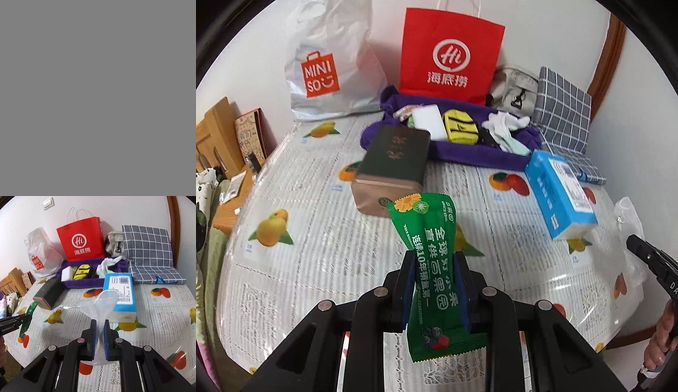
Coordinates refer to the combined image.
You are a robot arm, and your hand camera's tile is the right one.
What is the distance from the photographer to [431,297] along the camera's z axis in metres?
0.108

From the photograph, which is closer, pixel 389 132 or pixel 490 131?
pixel 389 132

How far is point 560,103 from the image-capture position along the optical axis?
350 millimetres

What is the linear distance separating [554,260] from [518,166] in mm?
187

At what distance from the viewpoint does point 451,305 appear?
10.6cm

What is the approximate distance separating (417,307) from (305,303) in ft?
0.477

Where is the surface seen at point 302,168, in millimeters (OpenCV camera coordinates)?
(-232, -72, 259)

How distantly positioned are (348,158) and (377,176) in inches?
5.54

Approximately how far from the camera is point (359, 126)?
343mm

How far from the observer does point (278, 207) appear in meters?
0.209

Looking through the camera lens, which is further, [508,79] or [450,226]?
[508,79]

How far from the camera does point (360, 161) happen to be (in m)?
0.286

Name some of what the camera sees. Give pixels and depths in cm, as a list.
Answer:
- beige bag [515,87]: 39.2 cm
- green snack packet [428,241]: 12.8 cm
- white sponge [427,116]: 29.9 cm
- grey checked cushion [563,109]: 36.3 cm
- red paper bag [452,54]: 30.9 cm
- purple cloth tray [458,152]: 29.3 cm

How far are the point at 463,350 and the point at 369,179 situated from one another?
0.176 meters

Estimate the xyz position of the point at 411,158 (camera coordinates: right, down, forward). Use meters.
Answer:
(-0.027, -0.060, 0.211)

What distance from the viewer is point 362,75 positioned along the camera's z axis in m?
0.284

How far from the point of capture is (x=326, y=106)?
315mm

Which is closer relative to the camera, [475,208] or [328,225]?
[328,225]
